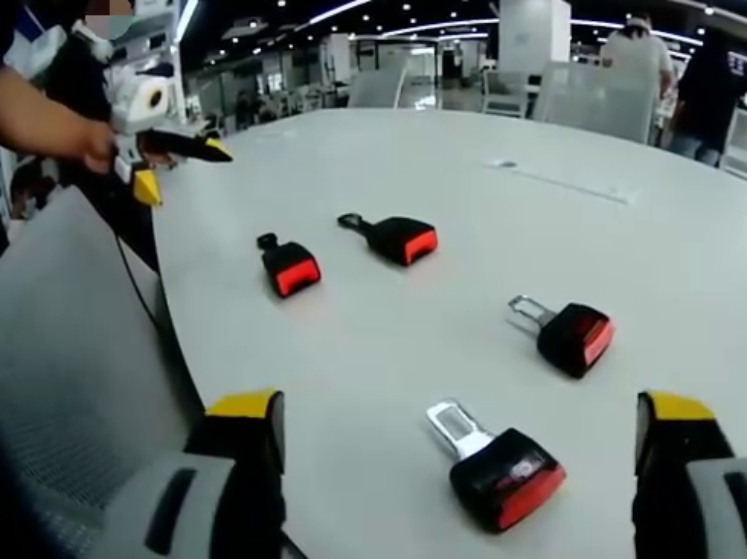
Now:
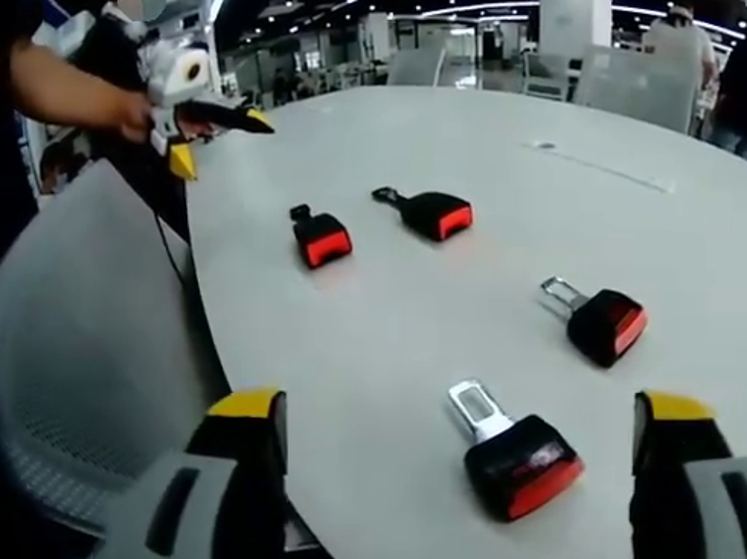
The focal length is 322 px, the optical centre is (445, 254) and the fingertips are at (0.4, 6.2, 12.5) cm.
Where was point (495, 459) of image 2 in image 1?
[479, 474]
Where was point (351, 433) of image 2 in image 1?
[334, 458]
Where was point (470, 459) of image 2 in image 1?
[454, 476]
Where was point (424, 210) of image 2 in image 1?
[390, 236]
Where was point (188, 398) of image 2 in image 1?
[167, 428]
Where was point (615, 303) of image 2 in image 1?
[582, 316]
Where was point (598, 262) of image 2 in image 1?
[562, 277]
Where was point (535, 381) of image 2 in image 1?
[510, 396]
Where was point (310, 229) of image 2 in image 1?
[278, 258]
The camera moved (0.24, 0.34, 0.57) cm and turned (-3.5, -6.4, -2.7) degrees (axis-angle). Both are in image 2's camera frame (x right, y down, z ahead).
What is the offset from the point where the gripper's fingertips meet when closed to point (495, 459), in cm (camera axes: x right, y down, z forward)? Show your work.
Match in image 1: (479, 474)
Lens distortion: too large to triangulate
Depth ≈ 13.0 cm
Right of the camera ≈ 2.4 cm
Down from the camera ≈ 9.8 cm
Offset = (right, down, depth) - fingertips = (2.4, 9.8, 13.0) - (0.4, 6.2, 12.5) = (2.0, 3.6, 0.5) cm
If I closed now, would that point be between the fingertips? no
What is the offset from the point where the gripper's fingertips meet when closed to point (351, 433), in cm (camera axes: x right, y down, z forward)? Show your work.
Match in image 1: (334, 458)
Lens distortion: too large to triangulate
Depth ≈ 16.7 cm
Right of the camera ≈ -5.7 cm
Down from the camera ≈ 10.8 cm
Offset = (right, down, depth) - fingertips = (-5.7, 10.8, 16.7) - (0.4, 6.2, 12.5) = (-6.1, 4.6, 4.2) cm
If I closed now, would that point be between the fingertips? no
